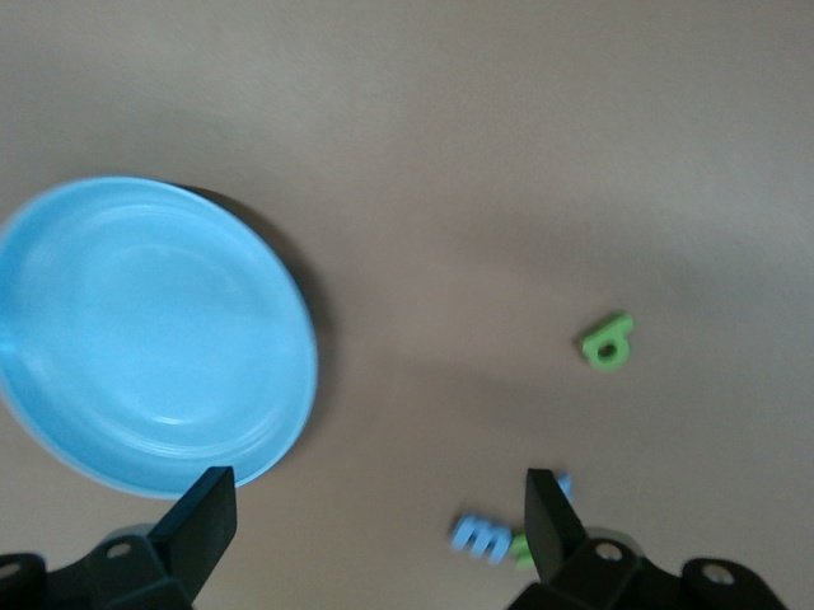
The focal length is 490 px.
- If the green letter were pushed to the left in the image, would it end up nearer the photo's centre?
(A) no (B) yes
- B
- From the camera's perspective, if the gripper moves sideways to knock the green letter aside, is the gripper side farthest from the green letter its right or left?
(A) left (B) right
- A
